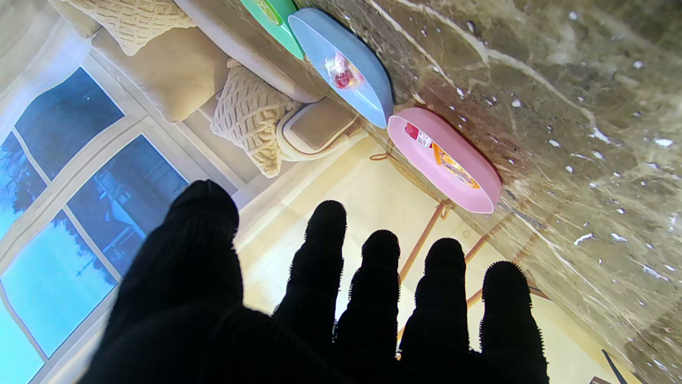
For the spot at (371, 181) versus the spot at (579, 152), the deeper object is the spot at (371, 181).
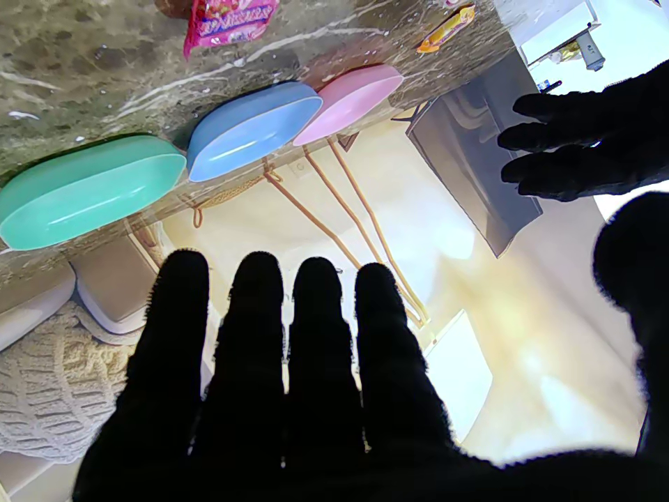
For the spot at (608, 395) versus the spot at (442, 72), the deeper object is the spot at (608, 395).
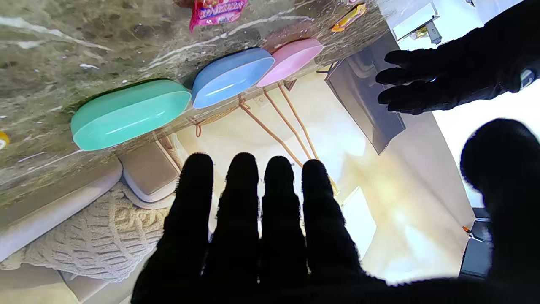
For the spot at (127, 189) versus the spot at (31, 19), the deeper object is the spot at (127, 189).
